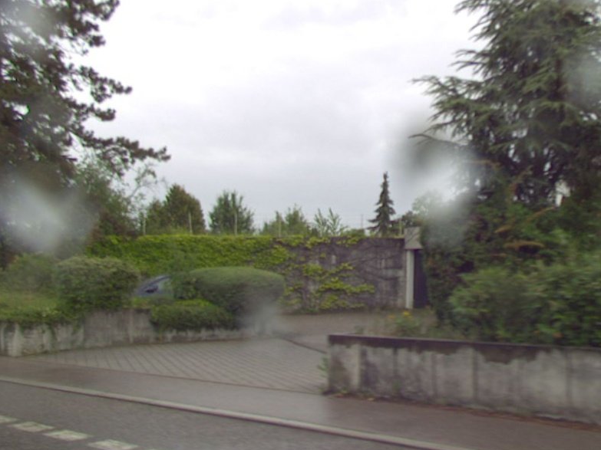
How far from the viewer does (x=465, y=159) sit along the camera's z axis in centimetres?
1653

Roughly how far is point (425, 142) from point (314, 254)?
10068mm

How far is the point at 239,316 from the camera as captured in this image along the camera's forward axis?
17.8m

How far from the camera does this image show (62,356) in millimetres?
13853

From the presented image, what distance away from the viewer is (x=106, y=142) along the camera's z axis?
21.6 m

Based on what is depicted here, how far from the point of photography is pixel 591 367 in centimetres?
661

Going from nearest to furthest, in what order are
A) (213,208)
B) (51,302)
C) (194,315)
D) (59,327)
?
(59,327) → (51,302) → (194,315) → (213,208)

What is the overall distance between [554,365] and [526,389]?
14.2 inches

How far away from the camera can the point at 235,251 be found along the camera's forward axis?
84.1 feet

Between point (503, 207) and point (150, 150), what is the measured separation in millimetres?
11341

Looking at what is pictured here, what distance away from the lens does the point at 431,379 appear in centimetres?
779

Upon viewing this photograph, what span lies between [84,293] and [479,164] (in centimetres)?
817

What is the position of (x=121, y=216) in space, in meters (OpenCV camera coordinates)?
(-6.28, -0.27, 27.48)

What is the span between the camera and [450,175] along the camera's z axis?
53.7 feet

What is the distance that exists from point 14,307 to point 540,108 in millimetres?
10573

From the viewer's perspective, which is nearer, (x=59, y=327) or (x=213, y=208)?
(x=59, y=327)

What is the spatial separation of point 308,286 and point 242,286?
29.2ft

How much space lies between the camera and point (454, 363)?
7.61m

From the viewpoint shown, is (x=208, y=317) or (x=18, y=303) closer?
(x=18, y=303)

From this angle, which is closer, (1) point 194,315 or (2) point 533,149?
(2) point 533,149

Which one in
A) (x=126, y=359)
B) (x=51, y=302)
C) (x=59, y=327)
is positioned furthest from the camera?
(x=51, y=302)

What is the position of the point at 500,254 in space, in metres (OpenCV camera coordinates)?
(3.75, 0.53, 14.15)

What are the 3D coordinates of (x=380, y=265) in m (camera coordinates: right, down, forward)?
(2.88, 1.44, 27.28)
